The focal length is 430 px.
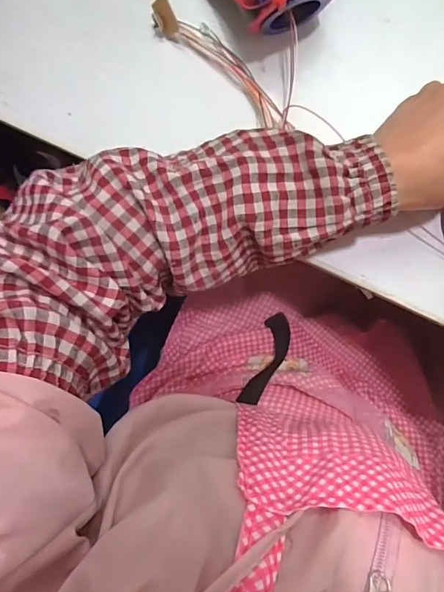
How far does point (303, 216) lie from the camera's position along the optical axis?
24.9 centimetres

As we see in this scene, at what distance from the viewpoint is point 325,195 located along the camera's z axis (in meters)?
0.24

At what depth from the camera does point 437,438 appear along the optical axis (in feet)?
1.54

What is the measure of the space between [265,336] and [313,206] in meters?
0.25

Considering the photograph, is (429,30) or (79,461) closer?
(79,461)

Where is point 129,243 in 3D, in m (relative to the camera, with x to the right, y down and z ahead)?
(-0.051, -0.029, 0.242)

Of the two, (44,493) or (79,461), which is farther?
(79,461)

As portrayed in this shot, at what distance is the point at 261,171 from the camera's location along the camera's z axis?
24.0 centimetres

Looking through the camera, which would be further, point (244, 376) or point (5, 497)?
point (244, 376)

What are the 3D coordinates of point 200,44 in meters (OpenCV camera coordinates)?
(-0.016, -0.192, 0.326)

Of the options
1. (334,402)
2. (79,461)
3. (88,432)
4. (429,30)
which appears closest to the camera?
(79,461)

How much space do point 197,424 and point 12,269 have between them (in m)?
0.15

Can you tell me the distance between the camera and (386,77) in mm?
312

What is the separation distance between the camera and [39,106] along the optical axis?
1.132 ft

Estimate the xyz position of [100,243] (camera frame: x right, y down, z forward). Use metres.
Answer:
(-0.065, -0.028, 0.236)

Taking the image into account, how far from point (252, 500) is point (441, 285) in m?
0.22

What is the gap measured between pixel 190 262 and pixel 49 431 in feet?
0.38

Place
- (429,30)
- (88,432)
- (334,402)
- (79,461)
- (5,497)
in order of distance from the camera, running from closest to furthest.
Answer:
(5,497) < (79,461) < (88,432) < (429,30) < (334,402)

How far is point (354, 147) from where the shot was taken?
25.5cm

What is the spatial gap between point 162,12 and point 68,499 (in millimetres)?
322

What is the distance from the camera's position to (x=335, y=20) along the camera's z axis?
0.32 meters

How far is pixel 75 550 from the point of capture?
17.8cm

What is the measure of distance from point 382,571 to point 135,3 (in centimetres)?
40.7
